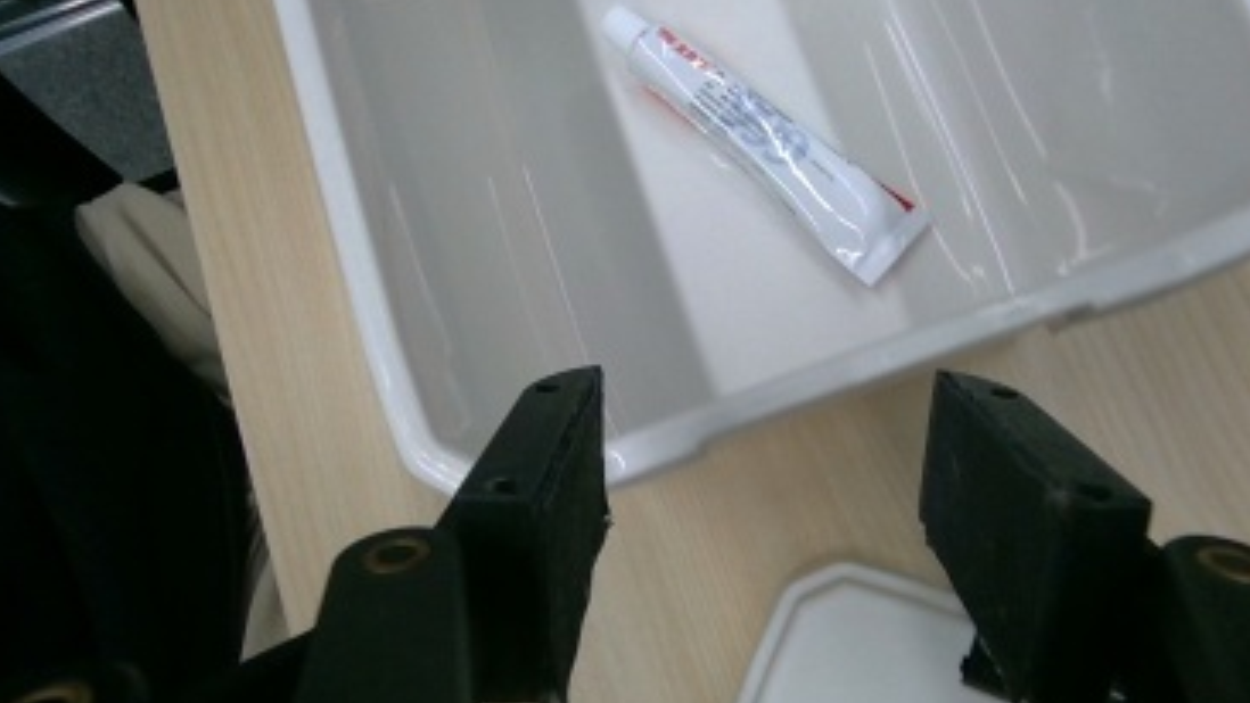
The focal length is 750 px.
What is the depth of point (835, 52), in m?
0.276
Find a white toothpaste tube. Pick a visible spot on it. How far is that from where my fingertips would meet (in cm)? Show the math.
Where the fingertips would meet: pixel (751, 411), depth ~ 11.2 cm
White toothpaste tube: pixel (862, 220), depth ~ 26.0 cm
Ahead = object depth - fingertip depth = 26.0 - 11.2 = 14.8 cm
Right of the fingertips ~ 5.1 cm
Down from the fingertips ~ -5.8 cm
Total distance = sqrt(ahead**2 + right**2 + down**2) = sqrt(14.8**2 + 5.1**2 + (-5.8)**2) = 16.7 cm
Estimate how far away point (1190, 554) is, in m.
0.066
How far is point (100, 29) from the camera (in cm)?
107.7
